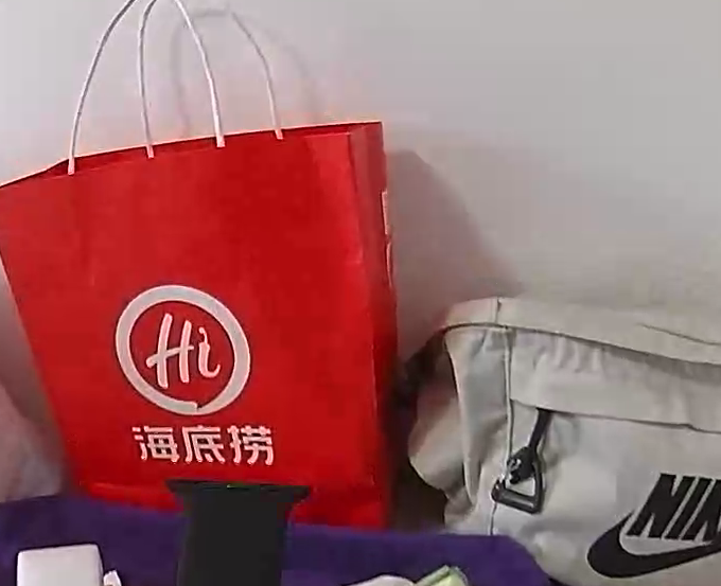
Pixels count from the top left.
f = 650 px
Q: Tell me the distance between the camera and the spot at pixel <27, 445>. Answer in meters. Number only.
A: 0.424
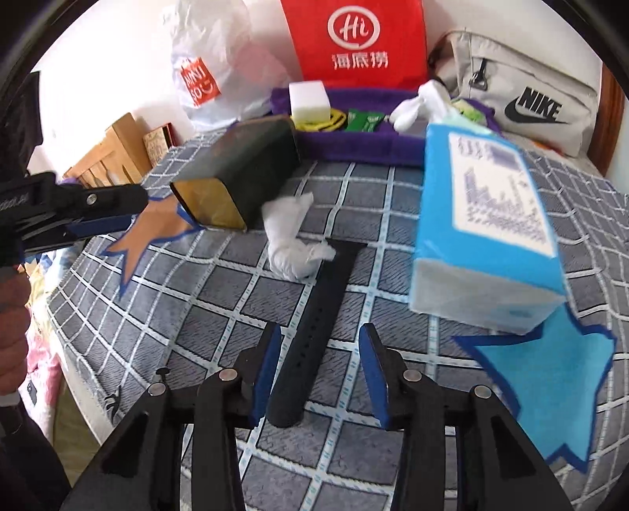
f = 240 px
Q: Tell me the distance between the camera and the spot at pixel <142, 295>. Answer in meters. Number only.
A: 0.186
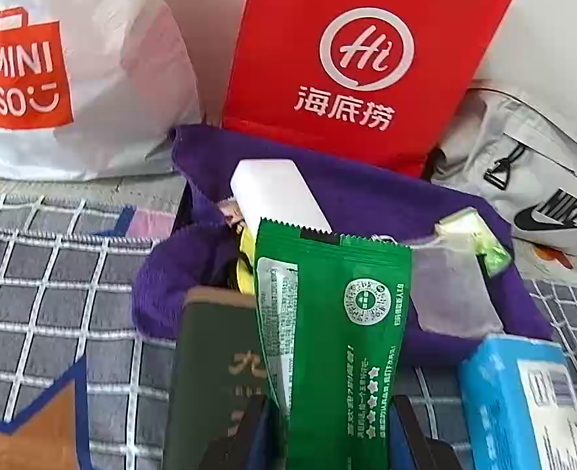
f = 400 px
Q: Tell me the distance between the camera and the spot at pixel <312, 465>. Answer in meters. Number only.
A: 0.096
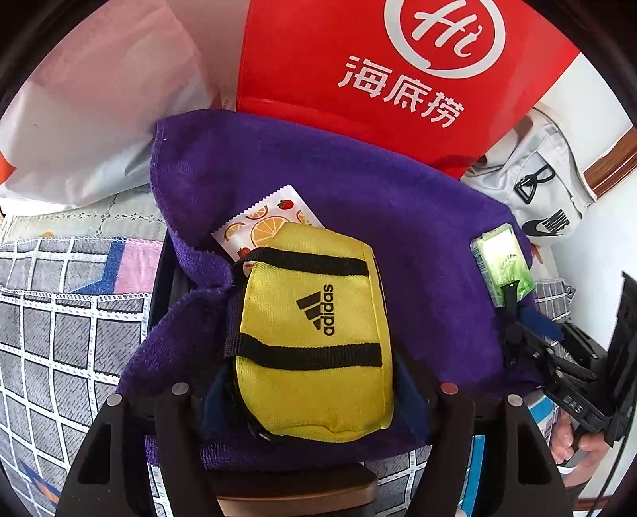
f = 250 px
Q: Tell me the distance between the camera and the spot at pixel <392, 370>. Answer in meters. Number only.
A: 0.096
